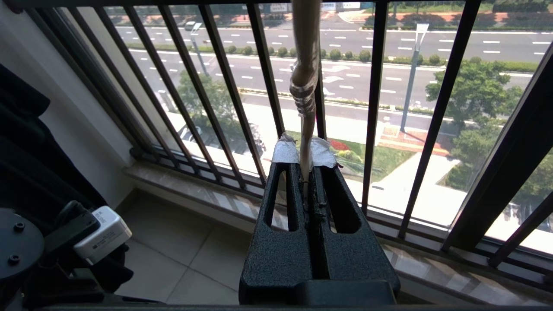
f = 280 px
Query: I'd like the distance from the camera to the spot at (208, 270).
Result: 1.4 m.
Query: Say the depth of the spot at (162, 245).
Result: 1.5 m.
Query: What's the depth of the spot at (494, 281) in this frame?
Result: 0.8 m.
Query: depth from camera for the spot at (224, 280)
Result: 1.3 m.
